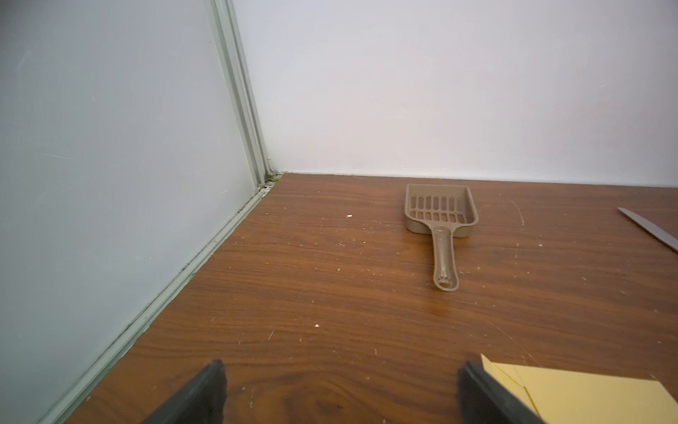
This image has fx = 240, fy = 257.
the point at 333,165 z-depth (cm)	49
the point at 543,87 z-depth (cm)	38
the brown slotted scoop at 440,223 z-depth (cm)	30
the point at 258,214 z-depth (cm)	38
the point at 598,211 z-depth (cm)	32
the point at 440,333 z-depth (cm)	20
